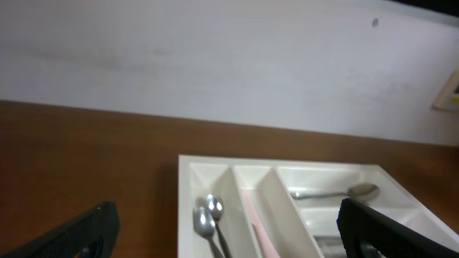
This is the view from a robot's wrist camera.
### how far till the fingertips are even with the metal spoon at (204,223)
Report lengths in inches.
Along the gripper's pointing direction, the metal spoon at (204,223) lies ahead of the fingertips by 6.6 in.

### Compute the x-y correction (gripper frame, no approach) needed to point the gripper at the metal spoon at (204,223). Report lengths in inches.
The sideways and vertical offset from the gripper's axis to the metal spoon at (204,223) is 1.4 in to the left and 7.6 in down.

